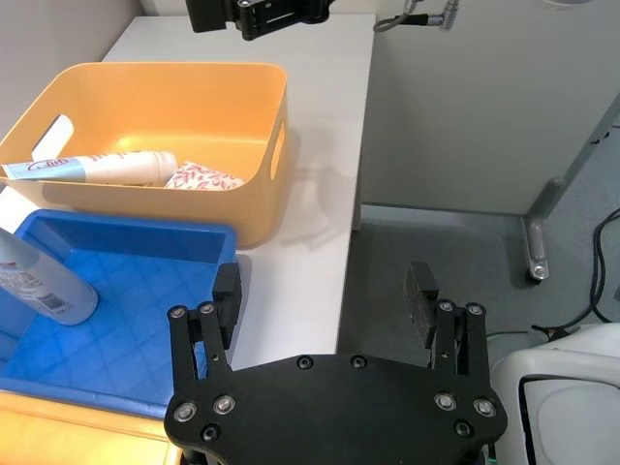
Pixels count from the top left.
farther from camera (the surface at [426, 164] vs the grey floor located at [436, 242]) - The grey floor located at [436, 242]
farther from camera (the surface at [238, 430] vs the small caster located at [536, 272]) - The small caster located at [536, 272]
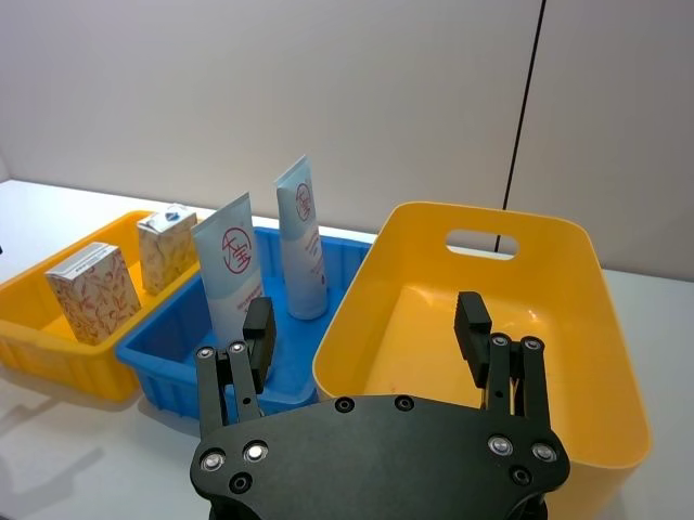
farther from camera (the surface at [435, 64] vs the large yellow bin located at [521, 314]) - The surface at [435, 64]
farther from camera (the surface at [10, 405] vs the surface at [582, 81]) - The surface at [582, 81]
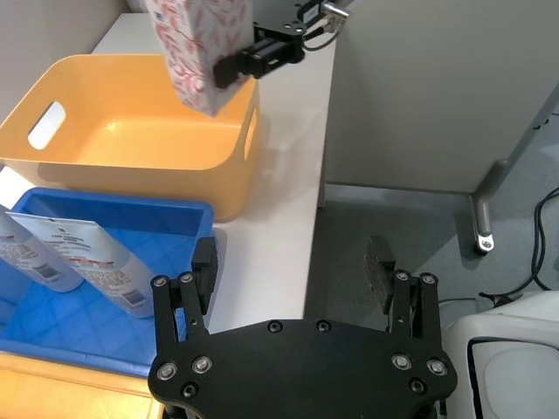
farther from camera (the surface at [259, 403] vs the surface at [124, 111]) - The surface at [124, 111]
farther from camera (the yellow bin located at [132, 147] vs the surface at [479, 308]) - The surface at [479, 308]
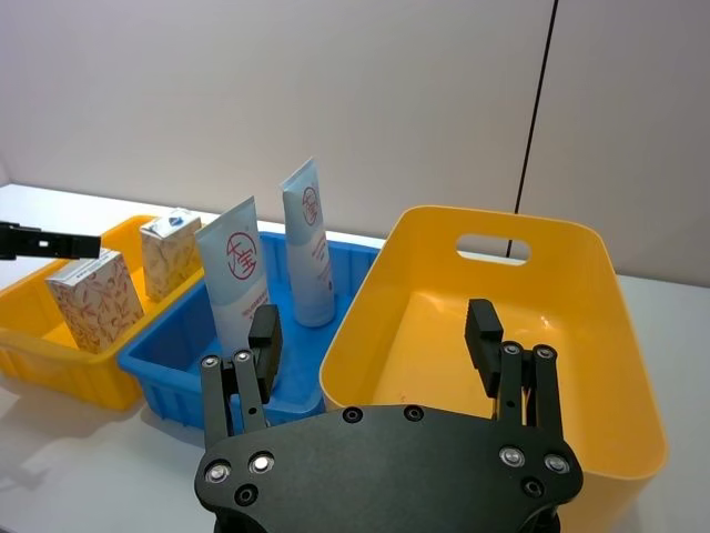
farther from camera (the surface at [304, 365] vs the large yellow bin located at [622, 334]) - The surface at [304, 365]
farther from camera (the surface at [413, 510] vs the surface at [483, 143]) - The surface at [483, 143]
